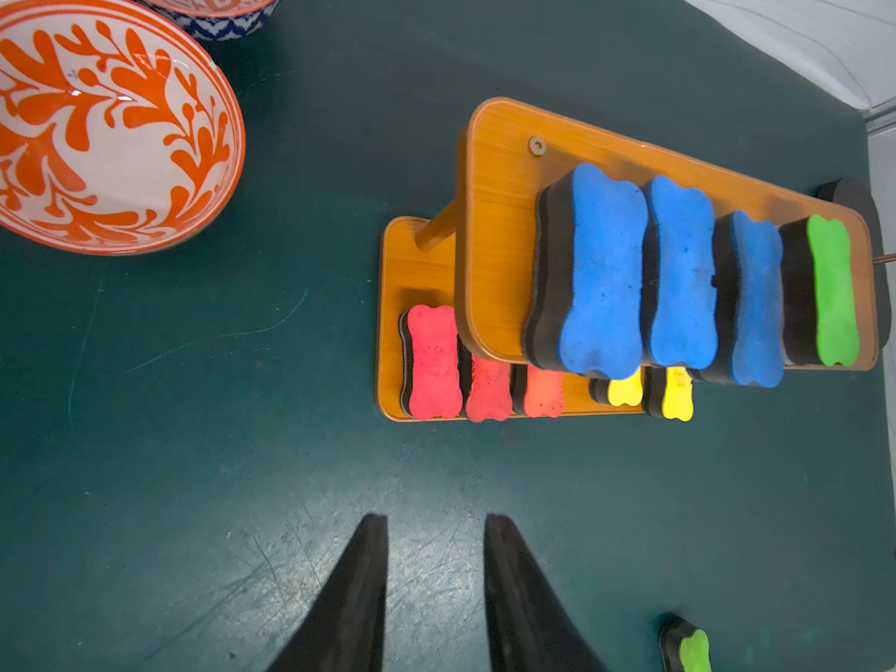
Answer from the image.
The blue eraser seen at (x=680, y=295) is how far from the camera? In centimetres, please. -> 14.5 cm
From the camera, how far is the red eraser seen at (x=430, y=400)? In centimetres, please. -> 24.5 cm
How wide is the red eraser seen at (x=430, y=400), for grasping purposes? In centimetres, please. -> 3.6 cm
